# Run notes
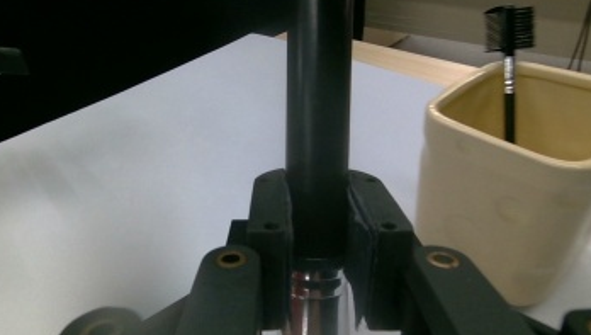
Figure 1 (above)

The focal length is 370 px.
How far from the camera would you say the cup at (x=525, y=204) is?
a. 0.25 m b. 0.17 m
b. 0.17 m
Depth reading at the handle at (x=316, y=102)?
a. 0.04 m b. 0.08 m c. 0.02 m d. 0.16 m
b. 0.08 m
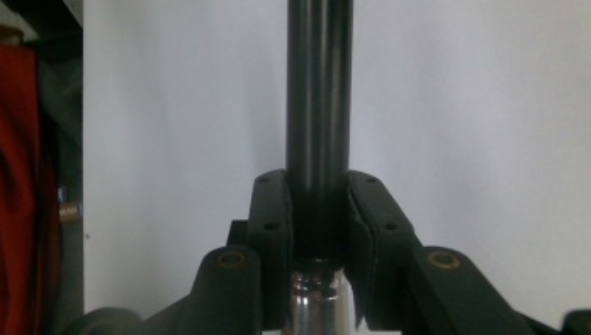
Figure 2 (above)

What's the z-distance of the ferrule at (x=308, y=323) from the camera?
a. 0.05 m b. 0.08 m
b. 0.08 m
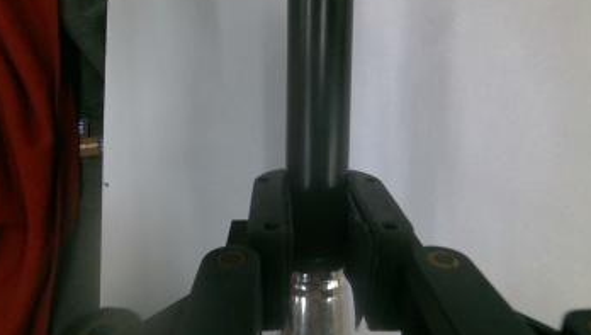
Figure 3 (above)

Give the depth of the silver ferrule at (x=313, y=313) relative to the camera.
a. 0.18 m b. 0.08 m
b. 0.08 m
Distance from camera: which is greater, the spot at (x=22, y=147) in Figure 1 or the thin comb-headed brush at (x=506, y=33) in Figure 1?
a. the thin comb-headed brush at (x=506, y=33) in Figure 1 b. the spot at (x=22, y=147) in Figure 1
b. the spot at (x=22, y=147) in Figure 1
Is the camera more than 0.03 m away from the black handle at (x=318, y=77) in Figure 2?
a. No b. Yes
b. Yes
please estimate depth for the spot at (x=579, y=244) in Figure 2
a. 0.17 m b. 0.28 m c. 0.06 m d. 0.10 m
a. 0.17 m
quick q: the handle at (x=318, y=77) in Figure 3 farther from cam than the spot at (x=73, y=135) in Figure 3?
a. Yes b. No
b. No
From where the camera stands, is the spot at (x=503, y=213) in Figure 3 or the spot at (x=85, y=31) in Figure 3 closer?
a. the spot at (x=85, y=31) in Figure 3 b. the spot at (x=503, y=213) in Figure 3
b. the spot at (x=503, y=213) in Figure 3
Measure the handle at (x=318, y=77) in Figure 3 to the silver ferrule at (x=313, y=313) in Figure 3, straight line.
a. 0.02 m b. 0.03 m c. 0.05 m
c. 0.05 m
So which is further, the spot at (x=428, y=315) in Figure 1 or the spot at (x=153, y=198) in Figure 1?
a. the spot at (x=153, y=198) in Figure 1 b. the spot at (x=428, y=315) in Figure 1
a. the spot at (x=153, y=198) in Figure 1
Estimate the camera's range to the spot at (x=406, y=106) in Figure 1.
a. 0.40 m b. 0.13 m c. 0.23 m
a. 0.40 m
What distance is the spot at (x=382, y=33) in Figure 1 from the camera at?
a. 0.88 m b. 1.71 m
b. 1.71 m
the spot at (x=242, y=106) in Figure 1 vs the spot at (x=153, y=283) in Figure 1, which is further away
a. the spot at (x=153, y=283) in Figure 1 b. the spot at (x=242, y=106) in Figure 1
b. the spot at (x=242, y=106) in Figure 1
